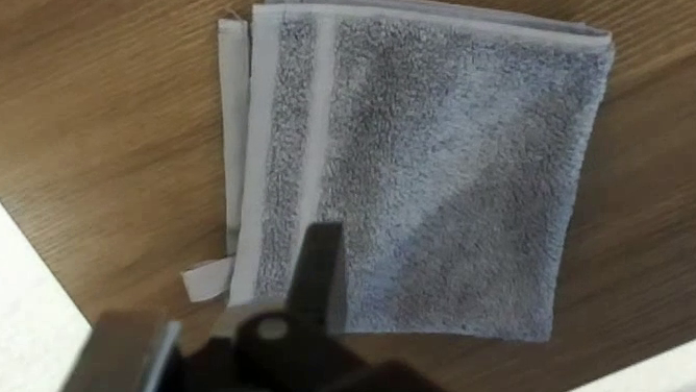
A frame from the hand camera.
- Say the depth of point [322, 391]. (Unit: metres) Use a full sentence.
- In this image, the depth of point [322, 391] is roughly 0.096 m.
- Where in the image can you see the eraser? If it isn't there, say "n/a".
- n/a
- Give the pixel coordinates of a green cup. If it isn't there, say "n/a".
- n/a
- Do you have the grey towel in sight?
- yep
